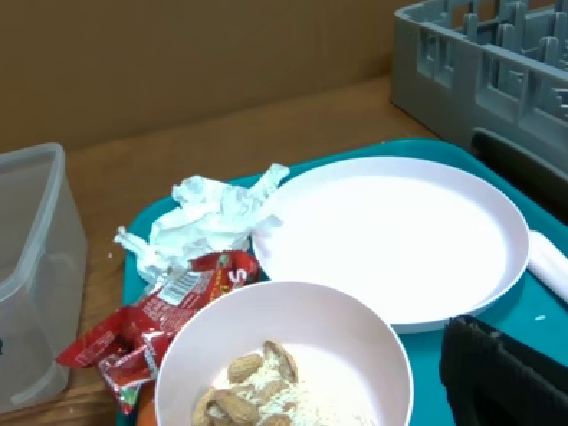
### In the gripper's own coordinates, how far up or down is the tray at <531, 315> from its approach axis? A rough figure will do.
0.12 m down

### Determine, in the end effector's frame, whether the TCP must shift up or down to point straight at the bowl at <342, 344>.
down

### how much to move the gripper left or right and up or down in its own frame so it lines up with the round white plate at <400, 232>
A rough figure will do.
0.13 m to the right, then 0.12 m down

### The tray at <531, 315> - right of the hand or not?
yep

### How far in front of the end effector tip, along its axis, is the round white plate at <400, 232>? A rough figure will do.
0.22 m

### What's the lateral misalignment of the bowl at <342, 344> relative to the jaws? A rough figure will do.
0.07 m to the right

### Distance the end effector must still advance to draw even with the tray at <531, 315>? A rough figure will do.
0.13 m

